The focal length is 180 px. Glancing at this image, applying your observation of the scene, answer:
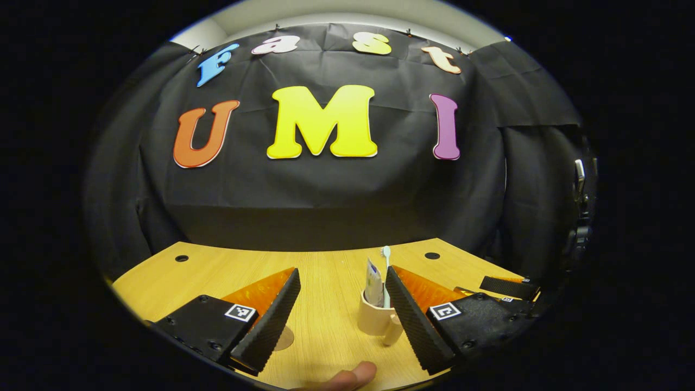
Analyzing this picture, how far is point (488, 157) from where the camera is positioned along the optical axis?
48.3 cm

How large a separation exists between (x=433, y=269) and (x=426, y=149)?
1.456ft

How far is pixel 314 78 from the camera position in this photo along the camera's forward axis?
1.514 feet

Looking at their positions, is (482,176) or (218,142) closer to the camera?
(218,142)

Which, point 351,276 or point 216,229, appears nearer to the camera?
point 351,276

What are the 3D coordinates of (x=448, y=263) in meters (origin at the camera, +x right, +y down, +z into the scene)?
(0.292, 0.201, 0.396)

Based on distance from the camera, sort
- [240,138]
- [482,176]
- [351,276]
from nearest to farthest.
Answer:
[351,276]
[240,138]
[482,176]

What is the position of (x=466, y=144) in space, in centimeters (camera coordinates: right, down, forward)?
(47.4, -25.0, 52.2)

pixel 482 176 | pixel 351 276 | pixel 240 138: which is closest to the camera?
pixel 351 276

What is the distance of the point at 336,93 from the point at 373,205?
44.4 centimetres

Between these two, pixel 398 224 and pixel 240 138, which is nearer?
pixel 240 138

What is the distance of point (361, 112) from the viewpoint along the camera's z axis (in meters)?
0.501

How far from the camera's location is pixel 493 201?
0.507 m

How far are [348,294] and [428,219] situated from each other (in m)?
0.429

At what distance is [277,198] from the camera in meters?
0.483

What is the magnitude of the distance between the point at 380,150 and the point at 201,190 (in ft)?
2.003

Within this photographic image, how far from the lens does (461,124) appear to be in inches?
20.21

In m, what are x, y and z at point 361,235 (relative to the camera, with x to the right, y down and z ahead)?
(0.055, 0.130, 0.551)

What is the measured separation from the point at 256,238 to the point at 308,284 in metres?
0.253

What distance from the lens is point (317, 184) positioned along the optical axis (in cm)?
50.0

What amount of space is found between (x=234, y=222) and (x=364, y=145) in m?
0.495

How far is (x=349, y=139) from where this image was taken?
19.83 inches

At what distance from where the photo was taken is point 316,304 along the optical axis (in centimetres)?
27.8
